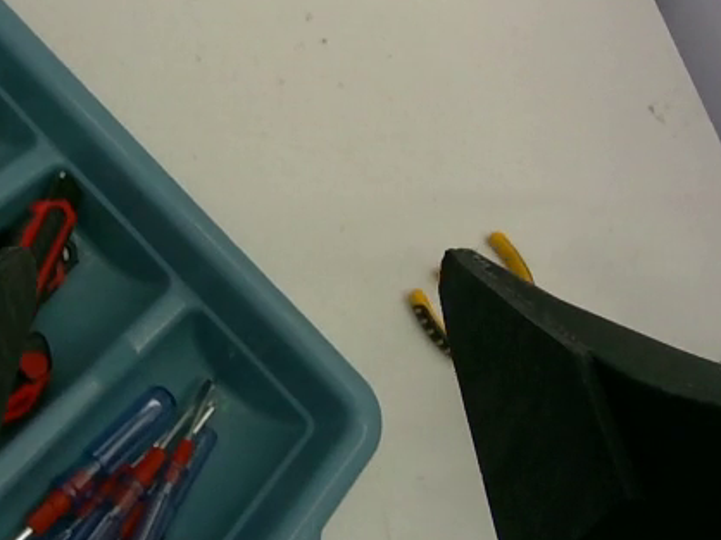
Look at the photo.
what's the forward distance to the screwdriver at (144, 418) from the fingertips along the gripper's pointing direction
about 6.3 cm
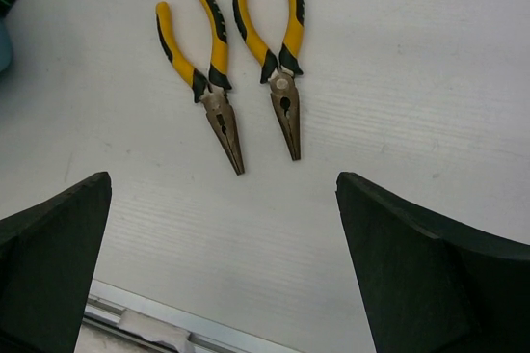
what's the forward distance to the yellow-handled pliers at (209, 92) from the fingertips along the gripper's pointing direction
about 14.6 cm
